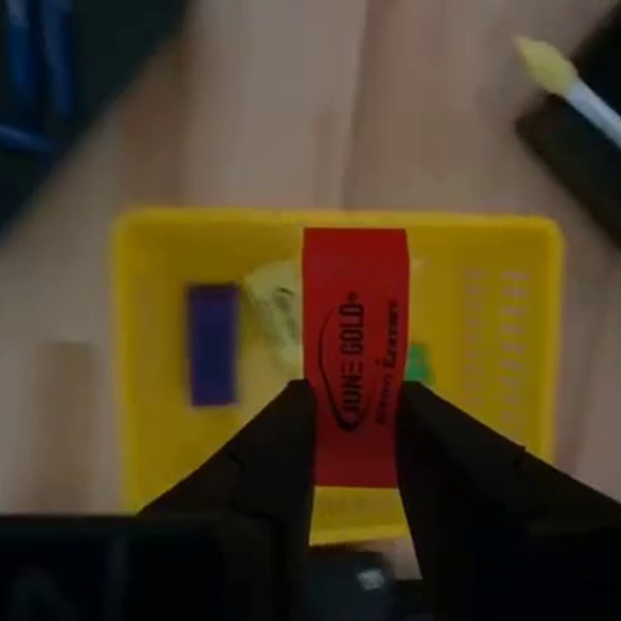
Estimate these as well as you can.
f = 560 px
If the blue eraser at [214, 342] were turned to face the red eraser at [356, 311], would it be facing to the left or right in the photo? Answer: right
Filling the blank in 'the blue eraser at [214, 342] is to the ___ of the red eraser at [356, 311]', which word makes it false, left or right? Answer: right
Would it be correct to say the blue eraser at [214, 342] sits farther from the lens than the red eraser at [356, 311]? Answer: yes
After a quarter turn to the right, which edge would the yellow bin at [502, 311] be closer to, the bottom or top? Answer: bottom
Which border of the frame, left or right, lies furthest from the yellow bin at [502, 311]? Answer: left
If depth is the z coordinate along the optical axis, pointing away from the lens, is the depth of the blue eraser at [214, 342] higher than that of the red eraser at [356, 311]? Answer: yes
